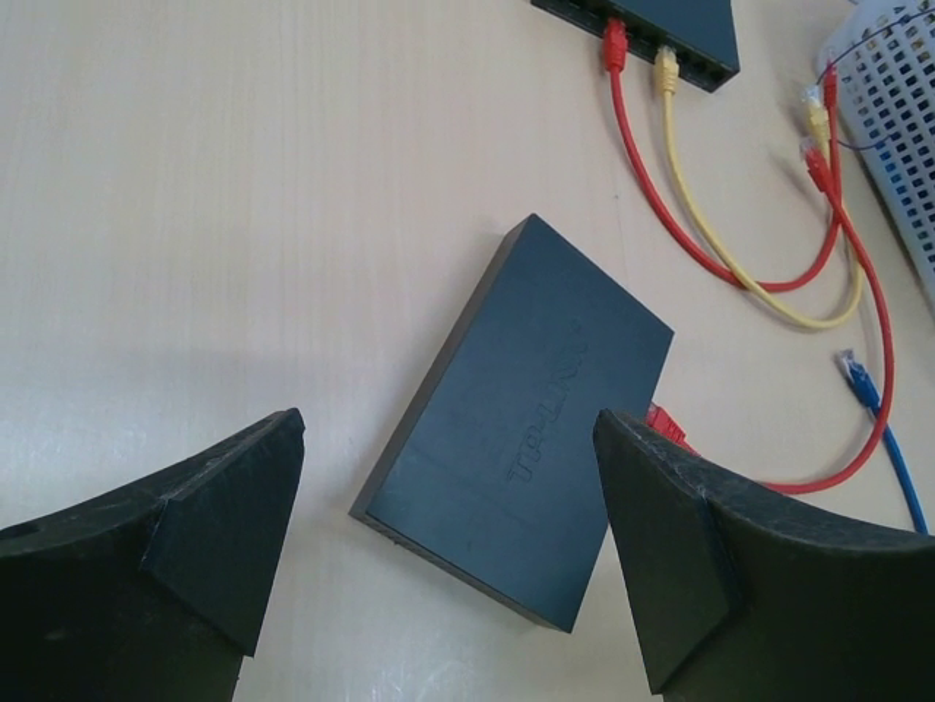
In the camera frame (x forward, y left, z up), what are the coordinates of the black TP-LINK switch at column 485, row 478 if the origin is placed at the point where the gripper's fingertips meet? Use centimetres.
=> 7.5, -1.1, -3.1
